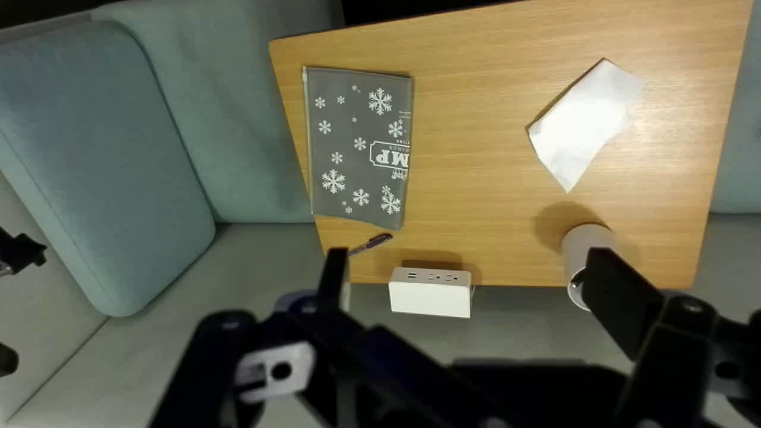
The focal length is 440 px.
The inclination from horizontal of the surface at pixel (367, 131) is 4 degrees.
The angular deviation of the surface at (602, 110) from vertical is 90 degrees.
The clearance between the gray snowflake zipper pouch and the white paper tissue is 18 cm.
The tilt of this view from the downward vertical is 33 degrees.
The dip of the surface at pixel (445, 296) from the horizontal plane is 1 degree.
